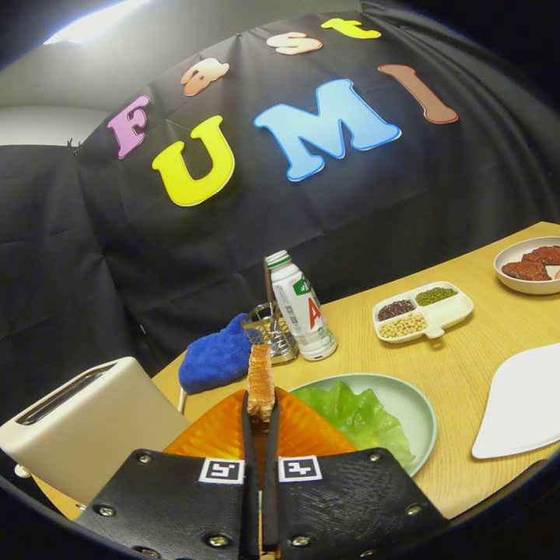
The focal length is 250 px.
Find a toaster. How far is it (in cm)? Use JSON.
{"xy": [92, 431], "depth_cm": 13.8}
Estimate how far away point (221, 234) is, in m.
0.789
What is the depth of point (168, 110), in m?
0.723
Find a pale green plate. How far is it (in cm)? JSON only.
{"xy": [418, 405], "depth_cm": 17.6}
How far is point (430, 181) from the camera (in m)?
0.516
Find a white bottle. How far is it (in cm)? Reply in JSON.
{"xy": [302, 306], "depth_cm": 38.6}
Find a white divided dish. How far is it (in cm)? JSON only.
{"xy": [453, 311], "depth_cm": 31.2}
